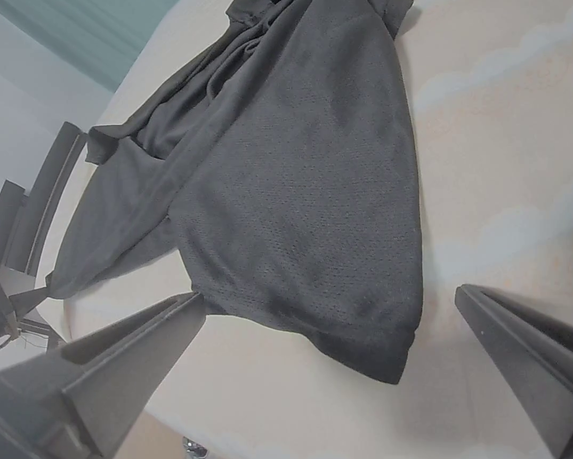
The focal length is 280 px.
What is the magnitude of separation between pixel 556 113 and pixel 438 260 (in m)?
0.08

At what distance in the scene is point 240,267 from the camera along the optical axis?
0.446 ft

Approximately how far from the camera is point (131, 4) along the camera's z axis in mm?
1313

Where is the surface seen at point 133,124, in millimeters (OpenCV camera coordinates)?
(-248, -153, 392)

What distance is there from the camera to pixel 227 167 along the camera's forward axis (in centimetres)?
15.8

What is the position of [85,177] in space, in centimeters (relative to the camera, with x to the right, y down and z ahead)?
(-48.6, -9.6, 58.5)

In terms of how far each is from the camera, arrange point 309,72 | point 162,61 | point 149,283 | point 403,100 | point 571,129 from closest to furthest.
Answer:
point 571,129, point 403,100, point 309,72, point 149,283, point 162,61

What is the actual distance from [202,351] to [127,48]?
2386 millimetres

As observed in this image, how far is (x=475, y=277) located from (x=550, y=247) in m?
0.03

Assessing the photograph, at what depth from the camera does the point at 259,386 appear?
132mm

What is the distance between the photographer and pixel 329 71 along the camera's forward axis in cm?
12.7

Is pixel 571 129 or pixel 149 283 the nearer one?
pixel 571 129

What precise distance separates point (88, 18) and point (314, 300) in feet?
8.00

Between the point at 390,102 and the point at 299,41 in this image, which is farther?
the point at 299,41

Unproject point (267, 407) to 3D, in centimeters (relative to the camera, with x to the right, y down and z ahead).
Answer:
(-1.1, 8.5, 12.6)

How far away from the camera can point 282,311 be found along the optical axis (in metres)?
0.12

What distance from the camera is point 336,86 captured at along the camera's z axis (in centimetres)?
12.6

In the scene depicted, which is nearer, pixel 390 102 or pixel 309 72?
pixel 390 102

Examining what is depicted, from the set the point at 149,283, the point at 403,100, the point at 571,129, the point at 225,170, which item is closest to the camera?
the point at 571,129

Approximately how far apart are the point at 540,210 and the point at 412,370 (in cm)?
7.2

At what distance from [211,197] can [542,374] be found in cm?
16.0

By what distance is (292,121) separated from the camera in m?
0.14

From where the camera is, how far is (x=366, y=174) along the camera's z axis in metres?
0.12
